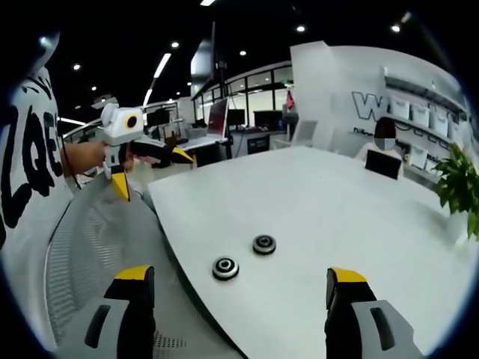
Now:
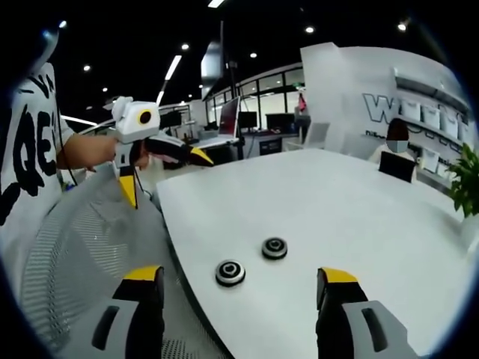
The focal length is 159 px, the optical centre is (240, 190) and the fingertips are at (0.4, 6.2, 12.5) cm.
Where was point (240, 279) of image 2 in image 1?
[234, 273]
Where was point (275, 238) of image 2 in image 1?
[265, 236]
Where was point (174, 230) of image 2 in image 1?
[168, 230]
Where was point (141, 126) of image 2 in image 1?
[127, 129]
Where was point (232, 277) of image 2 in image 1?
[227, 271]
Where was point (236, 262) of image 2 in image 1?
[231, 259]
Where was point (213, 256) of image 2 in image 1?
[207, 252]
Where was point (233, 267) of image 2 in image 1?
[228, 263]
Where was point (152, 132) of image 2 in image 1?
[137, 135]
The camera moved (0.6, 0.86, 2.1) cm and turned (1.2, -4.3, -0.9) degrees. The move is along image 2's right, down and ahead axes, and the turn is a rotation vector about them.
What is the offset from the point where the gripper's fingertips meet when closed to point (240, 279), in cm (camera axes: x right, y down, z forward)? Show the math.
Match in image 1: (234, 273)
Lens distortion: too large to triangulate
Depth ≈ 19.4 cm
Right of the camera ≈ -0.1 cm
Down from the camera ≈ 12.2 cm
Offset = (right, down, depth) − fingertips = (-0.1, 12.2, 19.4) − (0.4, 6.2, 12.5) = (-0.5, 6.0, 6.9) cm
Would the fingertips close on that exact spot? no
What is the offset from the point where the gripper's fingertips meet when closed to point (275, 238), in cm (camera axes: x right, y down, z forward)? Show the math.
Match in image 1: (265, 236)
Lens distortion: small
Corrected for the turn = (265, 236) rotated by (-1.2, 4.3, 0.9) degrees = (277, 241)
Disparity in y = 241 − 238 = 3 px, too small to triangulate
Depth ≈ 25.7 cm
Right of the camera ≈ 6.0 cm
Down from the camera ≈ 8.2 cm
Offset = (right, down, depth) − fingertips = (6.0, 8.2, 25.7) − (0.4, 6.2, 12.5) = (5.6, 2.0, 13.2) cm
Would the fingertips close on that exact spot? no
